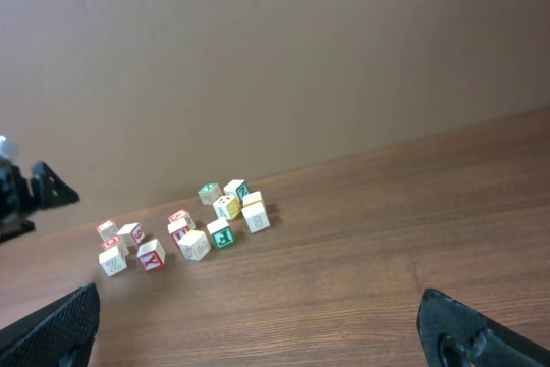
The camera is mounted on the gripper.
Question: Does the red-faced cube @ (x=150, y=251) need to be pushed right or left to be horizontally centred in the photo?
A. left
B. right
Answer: B. right

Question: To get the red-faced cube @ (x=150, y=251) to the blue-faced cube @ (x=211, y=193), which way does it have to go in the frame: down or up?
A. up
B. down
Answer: A. up

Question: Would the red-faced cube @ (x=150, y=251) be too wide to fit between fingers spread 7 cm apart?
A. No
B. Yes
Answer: A. No

